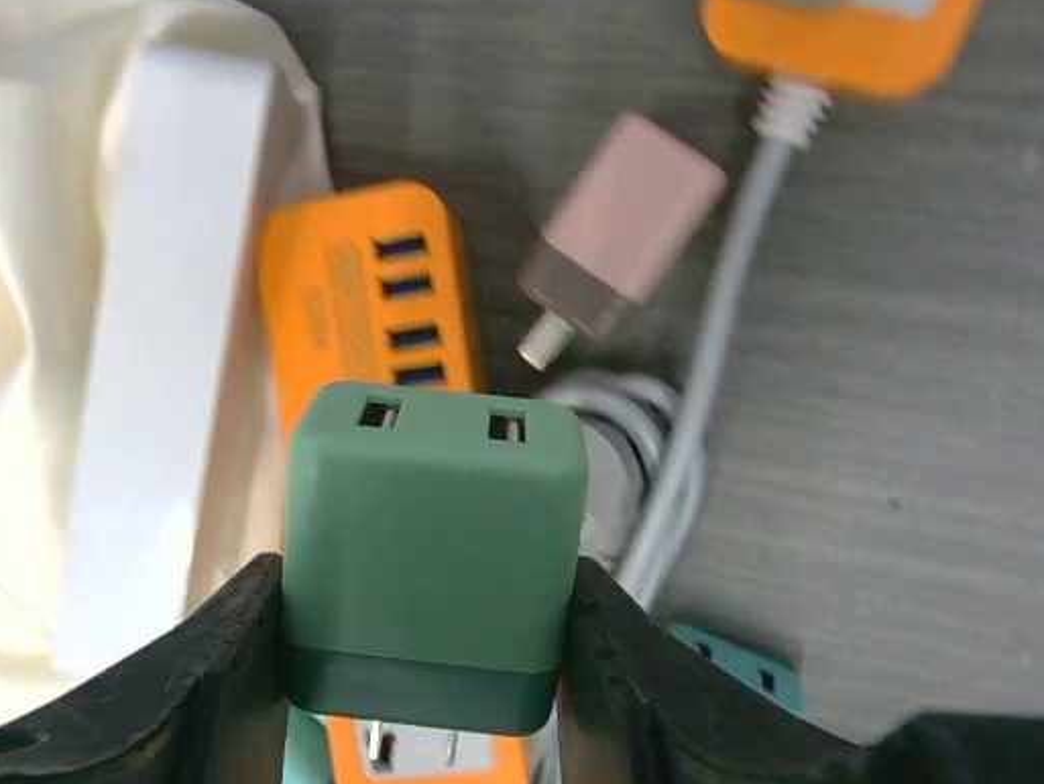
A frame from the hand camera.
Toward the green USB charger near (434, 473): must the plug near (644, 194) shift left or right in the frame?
Left.
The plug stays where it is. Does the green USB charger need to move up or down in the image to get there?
Up.
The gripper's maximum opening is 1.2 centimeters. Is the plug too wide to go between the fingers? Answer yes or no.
Yes.
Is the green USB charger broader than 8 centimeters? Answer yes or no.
No.
